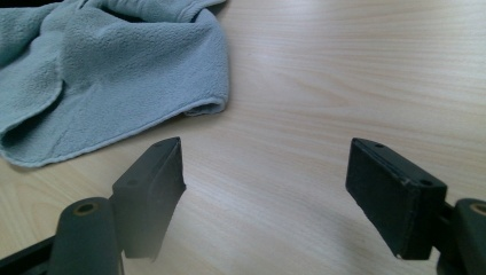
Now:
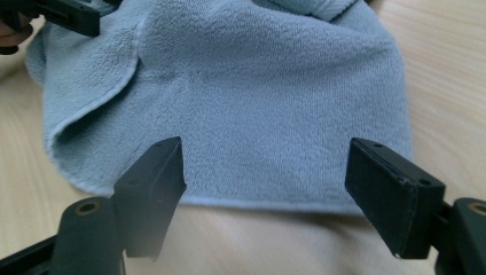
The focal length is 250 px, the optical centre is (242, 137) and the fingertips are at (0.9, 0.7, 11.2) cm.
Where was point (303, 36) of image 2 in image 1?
[159, 32]
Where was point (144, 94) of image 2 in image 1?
[70, 102]
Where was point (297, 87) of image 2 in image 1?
[169, 65]
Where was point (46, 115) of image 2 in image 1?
out of view
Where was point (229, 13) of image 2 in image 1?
[111, 30]
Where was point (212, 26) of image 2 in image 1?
[102, 41]
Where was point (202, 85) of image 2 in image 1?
[110, 84]
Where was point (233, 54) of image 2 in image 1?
[123, 56]
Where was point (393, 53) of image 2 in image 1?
[214, 28]
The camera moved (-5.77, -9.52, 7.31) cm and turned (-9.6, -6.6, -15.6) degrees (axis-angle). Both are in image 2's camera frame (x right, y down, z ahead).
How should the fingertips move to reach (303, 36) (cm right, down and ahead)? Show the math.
In image 1: (159, 32)
Lens distortion: small
Corrected for the turn = (159, 32) rotated by (9.6, 6.6, 15.6) degrees = (222, -34)
Shift in x = 222 - 303 = -81 px
Pixels from centre = 222 - 242 = -20 px
Depth = (focal length * move right - pixels from centre * move ahead) / shift = (250 * (-5.77) - (-20) * 7.31) / (-81) = (-1442.5 - (-146.2)) / (-81) = -1296.3 / (-81) = 16.0 cm
Right of the camera = (x - centre x) * depth / focal length = (303 - 242) * 16.0 / 250 = 3.9 cm
Down from the camera = (y - centre y) * depth / focal length = (36 - 137) * 16.0 / 250 = -6.5 cm
Offset = (right, down, depth) - fingertips = (3.9, -6.5, 16.0) - (0.9, 0.7, 11.2) = (3.0, -7.2, 4.8) cm
Is that point where the fingertips would close? no
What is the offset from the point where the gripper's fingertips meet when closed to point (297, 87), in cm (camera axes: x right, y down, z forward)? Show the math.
In image 1: (169, 65)
Lens distortion: small
Corrected for the turn = (169, 65) rotated by (9.6, 6.6, 15.6) degrees = (224, 5)
Shift in y = 5 - 87 = -82 px
Pixels from centre = 5 - 137 = -132 px
Depth = (focal length * move down - pixels from centre * move ahead) / shift = (250 * (-9.52) - (-132) * 7.31) / (-82) = (-2380 - (-964.92)) / (-82) = -1415.08 / (-82) = 17.3 cm
Right of the camera = (x - centre x) * depth / focal length = (297 - 242) * 17.3 / 250 = 3.8 cm
Down from the camera = (y - centre y) * depth / focal length = (87 - 137) * 17.3 / 250 = -3.5 cm
Offset = (right, down, depth) - fingertips = (3.8, -3.5, 17.3) - (0.9, 0.7, 11.2) = (2.9, -4.2, 6.1) cm
Is that point where the fingertips would close? no
